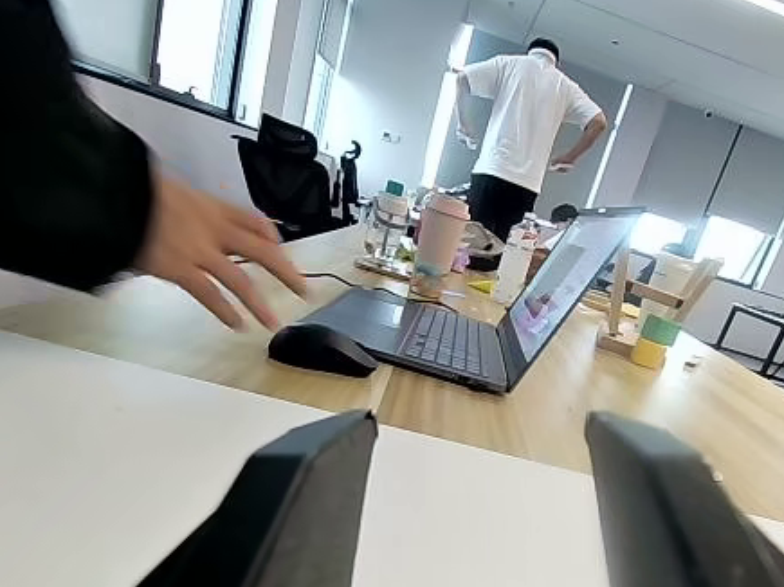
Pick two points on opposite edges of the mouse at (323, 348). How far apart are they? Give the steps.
Physical size ~ 8.3 cm
Opposite edges: (273, 340), (371, 357)
Size in the image = sqrt((371 - 273)**2 + (357 - 340)**2) = 99 px
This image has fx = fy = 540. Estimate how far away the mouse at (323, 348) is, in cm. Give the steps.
Distance from the camera = focal length * physical size / size in the image = 540 * 8.3 / 99 = 45.3 cm
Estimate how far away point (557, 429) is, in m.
0.491
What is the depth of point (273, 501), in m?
0.067
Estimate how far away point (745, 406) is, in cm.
81.8
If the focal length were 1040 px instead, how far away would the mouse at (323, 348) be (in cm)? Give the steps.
Distance from the camera = focal length * physical size / size in the image = 1040 * 8.3 / 99 = 87.2 cm
